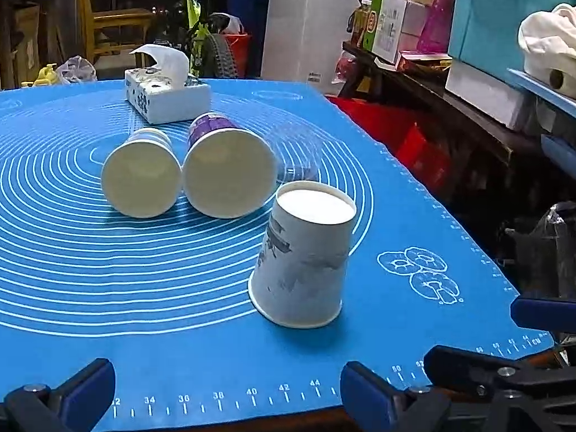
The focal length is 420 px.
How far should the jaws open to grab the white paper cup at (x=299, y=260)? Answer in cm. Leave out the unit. 5.6
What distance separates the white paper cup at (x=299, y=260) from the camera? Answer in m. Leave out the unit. 0.247
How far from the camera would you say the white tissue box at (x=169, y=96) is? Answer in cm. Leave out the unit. 51.3
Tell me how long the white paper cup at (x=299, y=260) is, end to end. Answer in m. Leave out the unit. 0.098
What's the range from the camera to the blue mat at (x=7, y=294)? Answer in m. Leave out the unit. 0.274
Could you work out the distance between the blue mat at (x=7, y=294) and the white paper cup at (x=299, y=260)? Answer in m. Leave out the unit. 0.208
